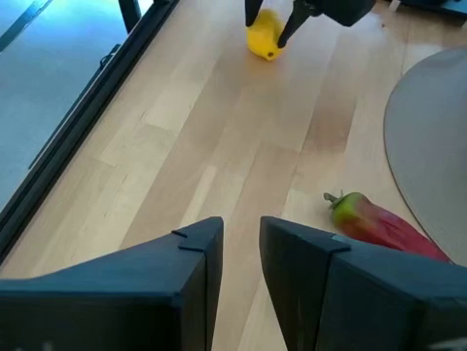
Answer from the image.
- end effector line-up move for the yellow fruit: 5.3 cm right and 9.3 cm up
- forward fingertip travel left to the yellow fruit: 34.6 cm
